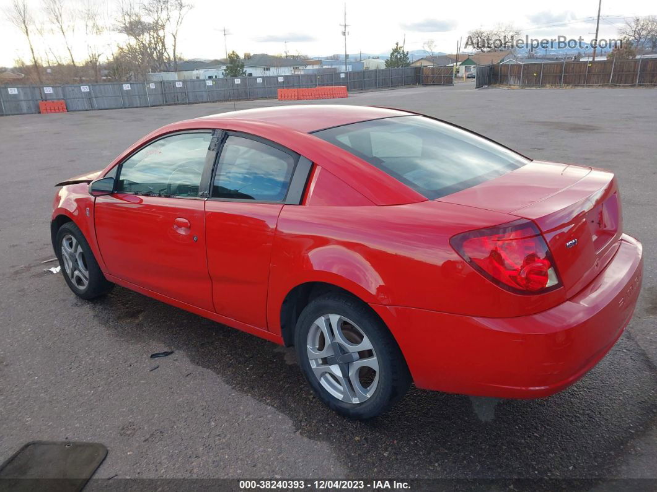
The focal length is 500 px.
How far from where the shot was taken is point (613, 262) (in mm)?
2531

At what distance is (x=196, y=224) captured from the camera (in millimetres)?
3031

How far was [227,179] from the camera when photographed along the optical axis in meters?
2.99

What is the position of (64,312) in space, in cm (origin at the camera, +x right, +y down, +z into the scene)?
(-218, 55, 415)

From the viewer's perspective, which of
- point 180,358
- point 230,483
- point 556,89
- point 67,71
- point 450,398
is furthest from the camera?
point 67,71

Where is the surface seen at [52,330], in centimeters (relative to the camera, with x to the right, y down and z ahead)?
(-211, 65, 383)

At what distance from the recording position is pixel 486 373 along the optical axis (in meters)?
2.10

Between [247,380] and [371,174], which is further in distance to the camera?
[247,380]

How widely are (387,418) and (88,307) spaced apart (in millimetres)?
2845

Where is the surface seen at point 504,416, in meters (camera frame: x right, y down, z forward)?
(0.92, 0.89, 2.62)

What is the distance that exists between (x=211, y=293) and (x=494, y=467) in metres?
1.84

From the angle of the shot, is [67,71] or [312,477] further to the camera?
[67,71]

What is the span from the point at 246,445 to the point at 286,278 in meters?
0.86

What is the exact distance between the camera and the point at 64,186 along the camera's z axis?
4.39 m

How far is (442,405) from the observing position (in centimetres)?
274

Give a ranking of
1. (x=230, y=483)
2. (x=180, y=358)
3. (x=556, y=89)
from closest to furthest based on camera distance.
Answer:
(x=230, y=483)
(x=180, y=358)
(x=556, y=89)

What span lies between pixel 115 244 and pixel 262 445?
201 centimetres

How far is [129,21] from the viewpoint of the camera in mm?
62594

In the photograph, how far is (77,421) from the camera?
9.02 ft

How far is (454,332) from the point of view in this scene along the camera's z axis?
2.11 metres

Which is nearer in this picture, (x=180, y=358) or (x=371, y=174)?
(x=371, y=174)

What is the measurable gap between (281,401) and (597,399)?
1.71 meters

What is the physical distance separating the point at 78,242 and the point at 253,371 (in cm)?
207
